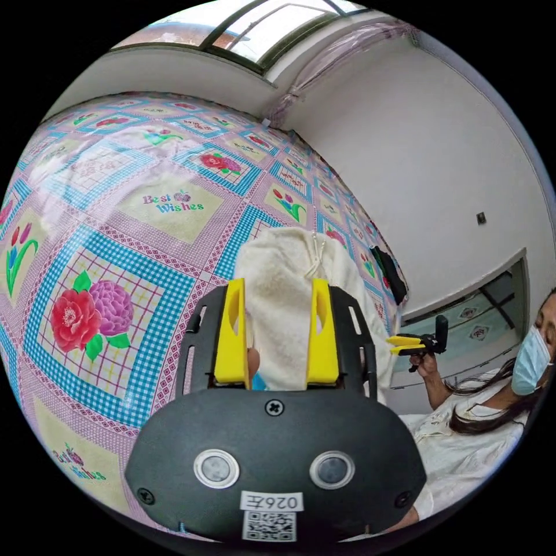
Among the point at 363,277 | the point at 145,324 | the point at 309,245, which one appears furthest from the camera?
the point at 363,277

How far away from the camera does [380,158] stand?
1125 mm

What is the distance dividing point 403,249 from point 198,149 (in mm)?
1780

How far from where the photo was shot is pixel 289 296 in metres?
0.297

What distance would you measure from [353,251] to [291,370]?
744mm

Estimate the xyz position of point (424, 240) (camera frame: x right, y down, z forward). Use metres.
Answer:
(1.378, -0.409, 1.158)

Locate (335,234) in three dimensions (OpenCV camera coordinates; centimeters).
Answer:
(27.4, -23.6, 75.5)

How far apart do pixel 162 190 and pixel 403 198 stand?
1785 mm

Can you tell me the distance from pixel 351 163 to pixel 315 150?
1.526 feet

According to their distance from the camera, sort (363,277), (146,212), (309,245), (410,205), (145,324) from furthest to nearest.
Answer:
1. (410,205)
2. (363,277)
3. (309,245)
4. (146,212)
5. (145,324)

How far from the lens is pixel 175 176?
32.2cm

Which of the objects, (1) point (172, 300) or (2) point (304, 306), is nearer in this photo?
(1) point (172, 300)

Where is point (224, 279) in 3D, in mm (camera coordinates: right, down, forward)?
(-108, -7, 306)

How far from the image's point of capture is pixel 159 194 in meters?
0.277

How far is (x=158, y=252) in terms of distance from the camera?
9.48 inches

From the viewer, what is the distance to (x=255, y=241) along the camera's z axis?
0.349m

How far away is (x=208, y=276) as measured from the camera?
0.288 metres

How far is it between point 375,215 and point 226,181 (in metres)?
1.539

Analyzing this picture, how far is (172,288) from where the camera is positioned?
0.238 m

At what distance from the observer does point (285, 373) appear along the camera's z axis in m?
0.226

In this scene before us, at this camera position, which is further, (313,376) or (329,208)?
(329,208)

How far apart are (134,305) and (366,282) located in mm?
862
